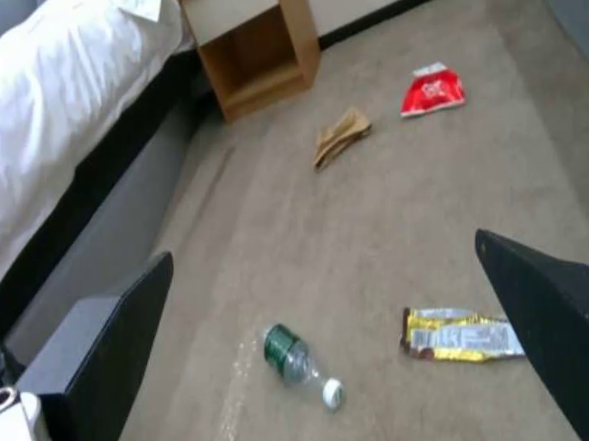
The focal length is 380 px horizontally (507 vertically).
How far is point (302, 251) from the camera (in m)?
0.887
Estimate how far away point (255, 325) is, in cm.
79.4
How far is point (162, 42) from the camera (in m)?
1.328
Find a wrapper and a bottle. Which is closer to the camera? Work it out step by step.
Wrapper: pixel (462, 334), depth ≈ 57.6 cm
Bottle: pixel (297, 361), depth ≈ 63.4 cm
Compare the depths: 57.6 < 63.4
Answer: wrapper
